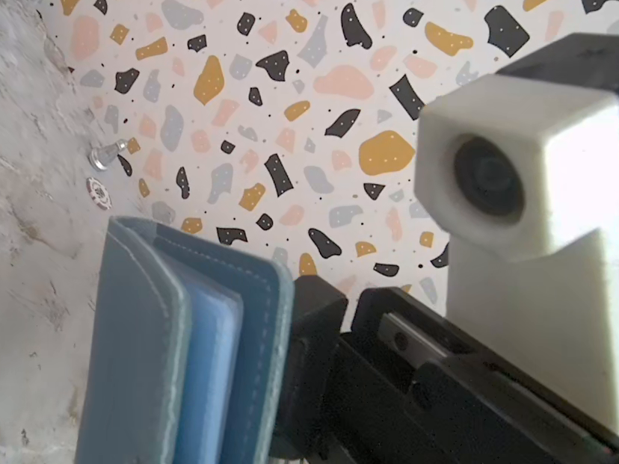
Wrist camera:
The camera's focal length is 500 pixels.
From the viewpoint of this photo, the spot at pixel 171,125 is 0.700 meters away.
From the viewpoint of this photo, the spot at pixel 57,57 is 0.607 meters away.
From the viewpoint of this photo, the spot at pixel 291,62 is 0.690 meters away.
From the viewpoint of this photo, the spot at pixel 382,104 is 0.696 meters away.
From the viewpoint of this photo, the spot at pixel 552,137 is 0.116 meters away.
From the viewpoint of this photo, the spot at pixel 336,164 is 0.705 meters away.
